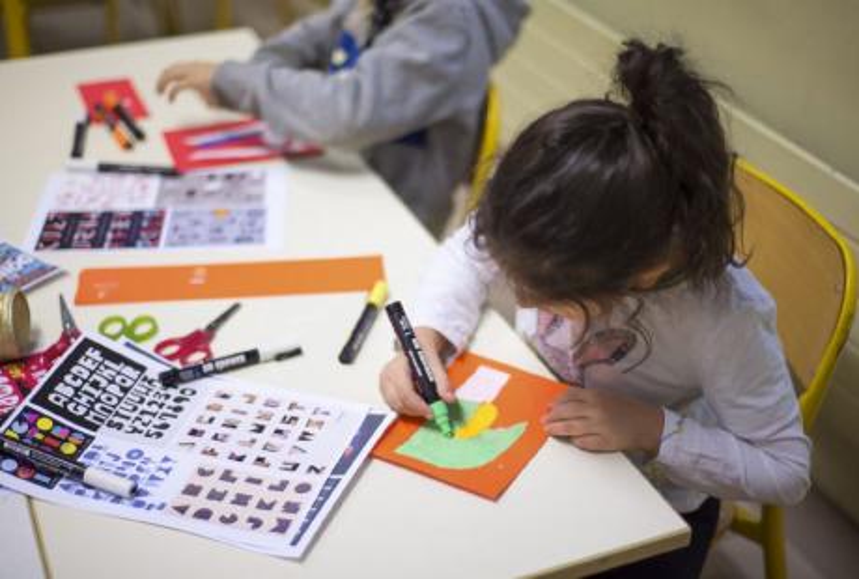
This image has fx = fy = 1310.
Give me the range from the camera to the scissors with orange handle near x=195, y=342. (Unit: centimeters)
129.4 centimeters

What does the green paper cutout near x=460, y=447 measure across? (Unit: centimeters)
6.1 centimeters

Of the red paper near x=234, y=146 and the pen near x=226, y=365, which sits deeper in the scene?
the red paper

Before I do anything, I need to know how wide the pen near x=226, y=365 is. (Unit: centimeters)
1.4 centimeters

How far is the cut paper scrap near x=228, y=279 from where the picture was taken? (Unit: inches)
54.6 inches

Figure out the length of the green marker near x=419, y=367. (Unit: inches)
5.4 inches

